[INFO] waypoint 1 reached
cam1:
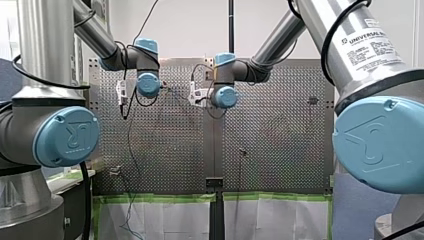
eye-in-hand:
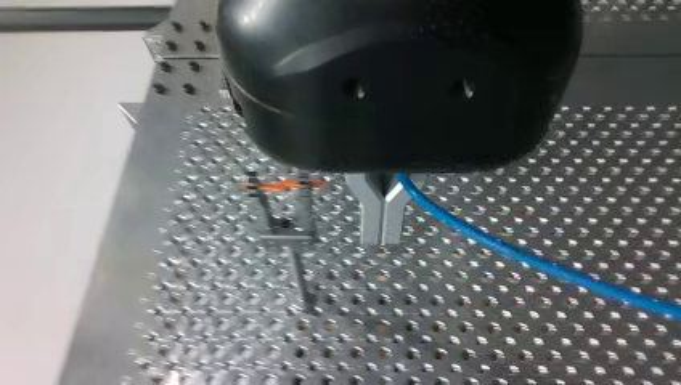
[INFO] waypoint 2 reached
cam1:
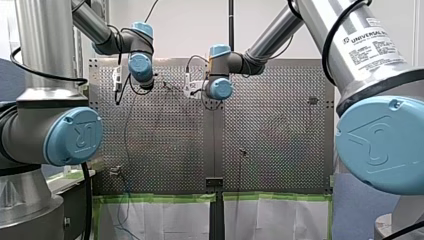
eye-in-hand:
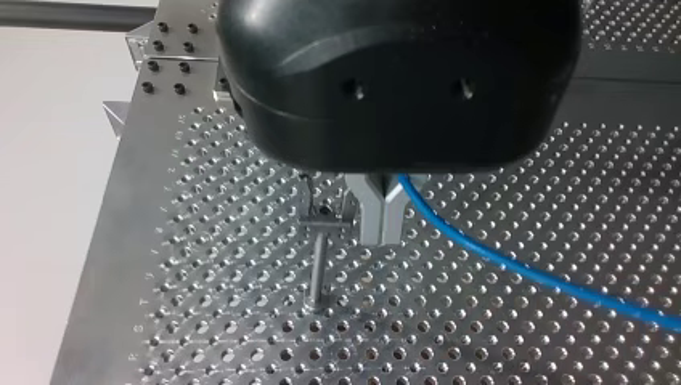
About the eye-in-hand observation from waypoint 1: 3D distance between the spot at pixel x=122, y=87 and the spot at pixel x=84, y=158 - 10.0 centimetres
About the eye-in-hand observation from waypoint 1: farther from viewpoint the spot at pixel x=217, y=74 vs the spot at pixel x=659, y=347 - The spot at pixel x=217, y=74
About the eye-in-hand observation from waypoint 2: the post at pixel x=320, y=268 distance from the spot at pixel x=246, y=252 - 9.1 centimetres
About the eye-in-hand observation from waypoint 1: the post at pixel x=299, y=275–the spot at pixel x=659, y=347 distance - 26.3 centimetres
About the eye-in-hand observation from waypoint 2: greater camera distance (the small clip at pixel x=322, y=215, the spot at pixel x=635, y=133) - The spot at pixel x=635, y=133
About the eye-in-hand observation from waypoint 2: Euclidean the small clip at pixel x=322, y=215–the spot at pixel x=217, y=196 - 17.6 centimetres
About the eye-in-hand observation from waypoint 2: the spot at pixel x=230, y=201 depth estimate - 40.9 centimetres
